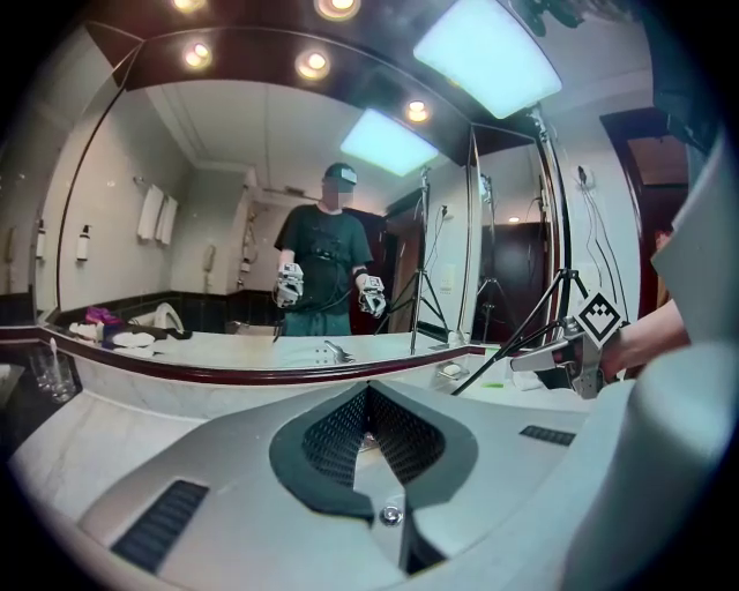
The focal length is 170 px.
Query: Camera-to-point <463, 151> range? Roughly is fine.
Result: around 830 millimeters
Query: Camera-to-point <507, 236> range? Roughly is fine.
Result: around 754 millimeters
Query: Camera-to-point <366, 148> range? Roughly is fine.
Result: around 708 millimeters
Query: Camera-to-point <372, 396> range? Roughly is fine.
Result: around 98 millimeters
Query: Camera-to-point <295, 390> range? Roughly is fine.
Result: around 327 millimeters
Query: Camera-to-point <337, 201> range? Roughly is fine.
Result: around 865 millimeters
